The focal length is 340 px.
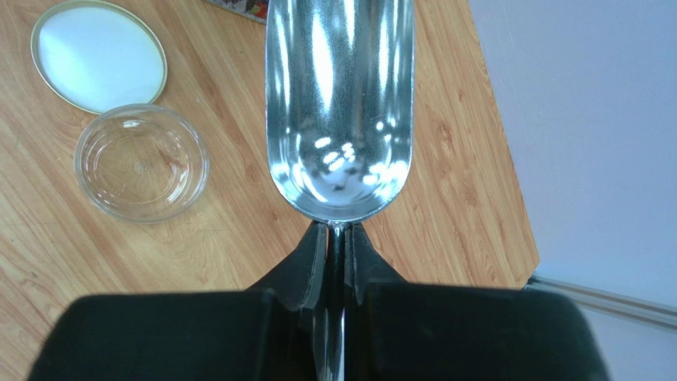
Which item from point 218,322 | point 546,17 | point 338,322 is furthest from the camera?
point 546,17

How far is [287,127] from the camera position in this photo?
4.72 inches

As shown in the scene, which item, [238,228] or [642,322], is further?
[642,322]

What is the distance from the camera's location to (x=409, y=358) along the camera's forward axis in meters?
0.030

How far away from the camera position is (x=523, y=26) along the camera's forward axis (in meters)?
0.490

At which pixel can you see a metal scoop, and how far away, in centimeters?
[340,103], 11.9 centimeters

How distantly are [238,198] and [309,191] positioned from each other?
0.225m

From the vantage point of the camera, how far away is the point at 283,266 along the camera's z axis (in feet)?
0.307

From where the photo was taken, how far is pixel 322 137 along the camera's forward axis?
120 millimetres

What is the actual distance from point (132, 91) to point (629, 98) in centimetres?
58.0

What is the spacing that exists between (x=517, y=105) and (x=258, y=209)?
46.3 cm

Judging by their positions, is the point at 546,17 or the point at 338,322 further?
the point at 546,17

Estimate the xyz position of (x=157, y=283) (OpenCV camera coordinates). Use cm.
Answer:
(-15.2, 8.1, 29.2)

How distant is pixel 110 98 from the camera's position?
0.264 m

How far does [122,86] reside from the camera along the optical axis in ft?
0.882

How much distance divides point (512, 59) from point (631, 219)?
0.309 metres

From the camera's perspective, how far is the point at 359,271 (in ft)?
0.290

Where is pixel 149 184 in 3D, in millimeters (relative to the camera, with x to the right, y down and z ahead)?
(-155, -4, 286)
